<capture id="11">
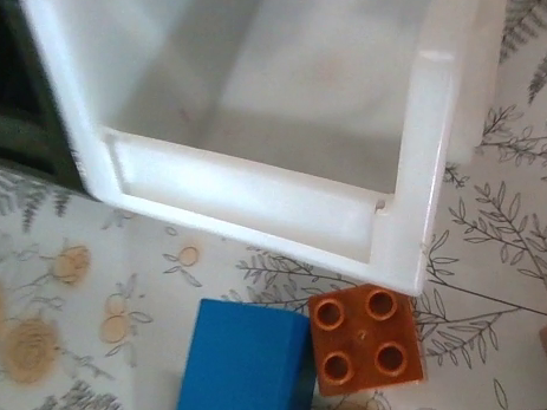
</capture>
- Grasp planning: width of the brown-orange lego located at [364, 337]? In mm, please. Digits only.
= 31
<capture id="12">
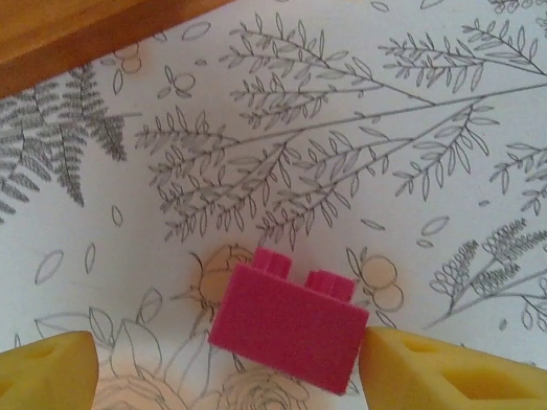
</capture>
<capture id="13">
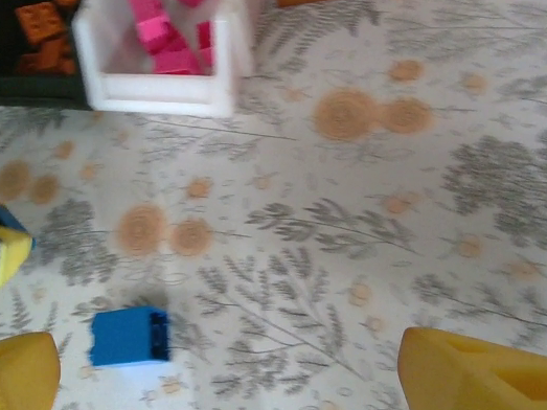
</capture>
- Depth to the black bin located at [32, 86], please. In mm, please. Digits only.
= 350
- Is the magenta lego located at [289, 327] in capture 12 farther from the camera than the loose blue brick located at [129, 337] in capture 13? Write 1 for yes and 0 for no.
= 0
